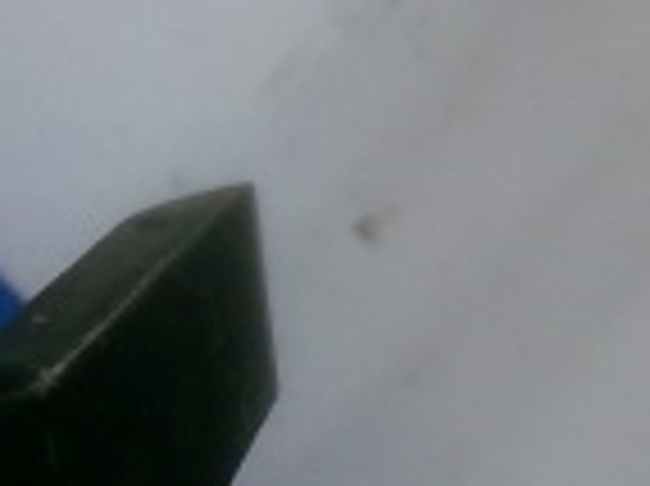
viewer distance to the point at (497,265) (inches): 10.4
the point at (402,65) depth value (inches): 10.7
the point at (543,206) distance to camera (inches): 10.3
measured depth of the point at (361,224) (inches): 10.9
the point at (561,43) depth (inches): 10.1
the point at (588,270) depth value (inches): 10.1
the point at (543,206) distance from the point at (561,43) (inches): 1.7
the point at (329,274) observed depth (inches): 11.1
